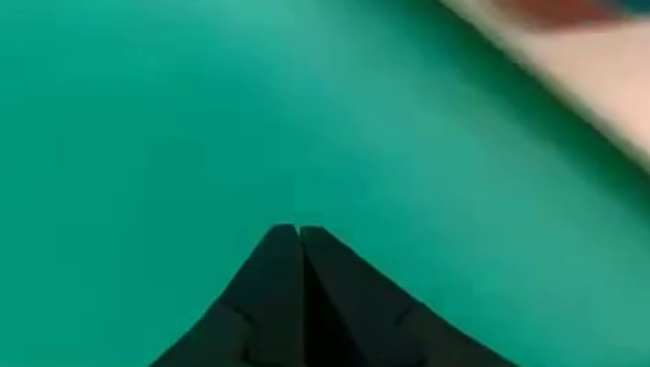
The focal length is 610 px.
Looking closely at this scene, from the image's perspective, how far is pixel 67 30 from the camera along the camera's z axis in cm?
22.3

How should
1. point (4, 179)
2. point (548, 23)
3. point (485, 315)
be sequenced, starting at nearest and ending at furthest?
1. point (548, 23)
2. point (4, 179)
3. point (485, 315)

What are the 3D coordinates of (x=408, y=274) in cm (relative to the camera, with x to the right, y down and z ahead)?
(3.4, 3.8, 26.1)

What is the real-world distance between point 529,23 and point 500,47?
5.3 cm

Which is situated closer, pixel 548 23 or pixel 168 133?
pixel 548 23

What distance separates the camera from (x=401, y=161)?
253mm

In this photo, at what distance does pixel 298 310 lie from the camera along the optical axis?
0.074 meters

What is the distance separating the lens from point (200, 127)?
0.238 m

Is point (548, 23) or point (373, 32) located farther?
point (373, 32)

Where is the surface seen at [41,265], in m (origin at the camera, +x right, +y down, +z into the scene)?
(-0.116, 0.034, 0.236)

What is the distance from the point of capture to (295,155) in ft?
0.805

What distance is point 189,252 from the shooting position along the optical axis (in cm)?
24.5

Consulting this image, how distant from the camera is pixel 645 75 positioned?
0.214m

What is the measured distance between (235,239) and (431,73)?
10.4cm

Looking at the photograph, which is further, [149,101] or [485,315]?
[485,315]

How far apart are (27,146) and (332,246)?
179mm

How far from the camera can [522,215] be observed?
264 millimetres

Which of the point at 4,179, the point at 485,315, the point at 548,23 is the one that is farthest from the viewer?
the point at 485,315

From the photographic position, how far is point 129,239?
0.788 ft

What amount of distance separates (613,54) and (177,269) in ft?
0.580

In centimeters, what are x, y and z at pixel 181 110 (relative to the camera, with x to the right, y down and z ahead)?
(-5.7, -2.9, 23.5)

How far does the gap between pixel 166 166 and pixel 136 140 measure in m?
0.016

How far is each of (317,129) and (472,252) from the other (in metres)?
0.083
